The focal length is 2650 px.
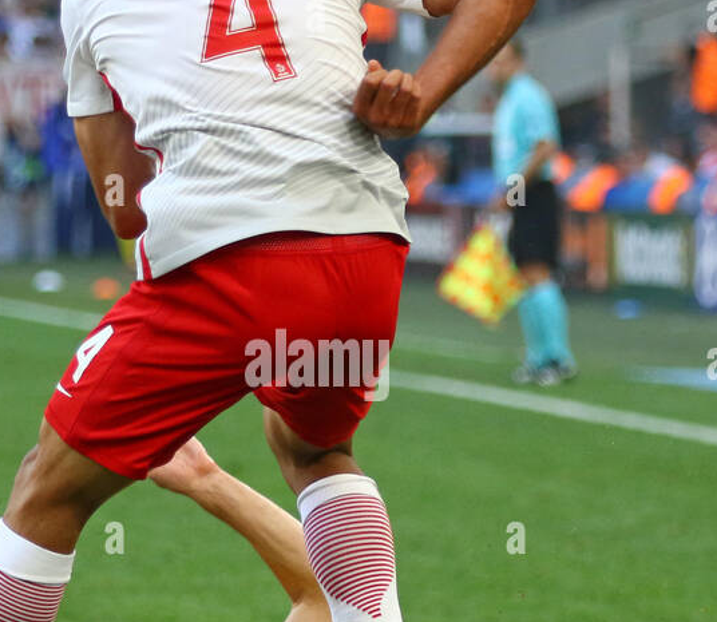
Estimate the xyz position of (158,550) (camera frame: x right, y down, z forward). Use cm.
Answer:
(-81, 97, 1071)

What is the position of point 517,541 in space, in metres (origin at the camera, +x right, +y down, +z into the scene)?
(0.64, 0.92, 10.64)

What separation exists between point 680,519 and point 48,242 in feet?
75.8

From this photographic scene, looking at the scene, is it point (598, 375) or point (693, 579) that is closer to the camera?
point (693, 579)

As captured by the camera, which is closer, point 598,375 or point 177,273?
point 177,273

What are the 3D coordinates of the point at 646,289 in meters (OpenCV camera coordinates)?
(2.62, -0.19, 24.22)

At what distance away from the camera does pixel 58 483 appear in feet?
17.0

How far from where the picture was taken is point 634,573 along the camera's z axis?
976 centimetres

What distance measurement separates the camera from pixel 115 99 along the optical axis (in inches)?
210

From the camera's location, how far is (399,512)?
1160cm

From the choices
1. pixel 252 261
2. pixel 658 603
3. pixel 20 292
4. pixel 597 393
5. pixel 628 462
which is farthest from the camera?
pixel 20 292

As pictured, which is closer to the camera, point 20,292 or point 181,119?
point 181,119

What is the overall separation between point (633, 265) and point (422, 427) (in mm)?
10038

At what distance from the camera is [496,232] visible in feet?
62.9

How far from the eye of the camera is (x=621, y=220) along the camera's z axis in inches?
977

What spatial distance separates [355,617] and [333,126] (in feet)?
3.17

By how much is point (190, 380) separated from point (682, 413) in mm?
10102

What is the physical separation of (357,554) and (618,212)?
65.1 ft

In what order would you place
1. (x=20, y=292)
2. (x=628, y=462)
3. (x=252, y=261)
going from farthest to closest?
(x=20, y=292) → (x=628, y=462) → (x=252, y=261)

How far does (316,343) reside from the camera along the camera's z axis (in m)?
5.09

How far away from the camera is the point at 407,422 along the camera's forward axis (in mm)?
15063

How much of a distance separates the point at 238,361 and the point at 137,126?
1.67ft

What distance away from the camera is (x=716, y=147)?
2529cm
